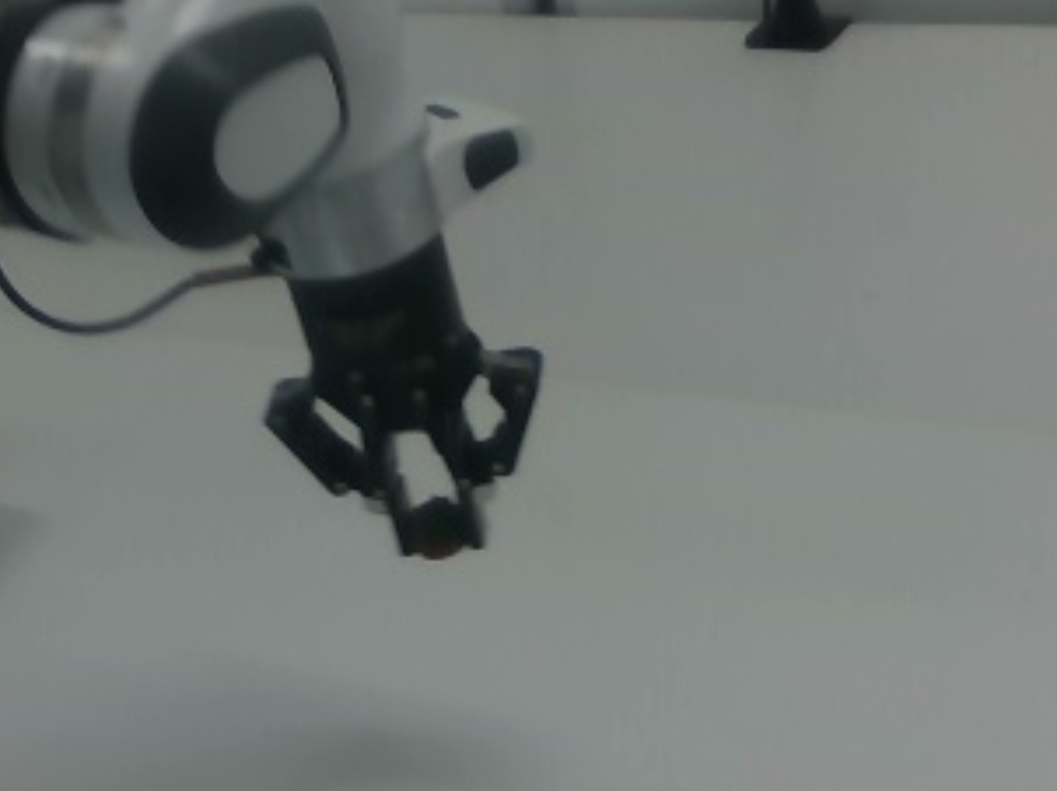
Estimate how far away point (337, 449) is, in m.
1.044
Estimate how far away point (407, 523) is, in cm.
104.7
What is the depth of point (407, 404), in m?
0.997
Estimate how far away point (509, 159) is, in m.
0.955
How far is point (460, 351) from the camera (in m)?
0.977
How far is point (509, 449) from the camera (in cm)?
100.4
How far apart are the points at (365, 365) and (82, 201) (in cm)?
17.7
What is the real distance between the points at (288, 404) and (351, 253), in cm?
12.2
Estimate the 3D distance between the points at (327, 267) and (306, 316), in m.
0.042
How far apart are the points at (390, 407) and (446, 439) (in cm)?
3.0
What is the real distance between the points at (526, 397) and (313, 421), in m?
0.105
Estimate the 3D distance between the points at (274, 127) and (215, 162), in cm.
3.2
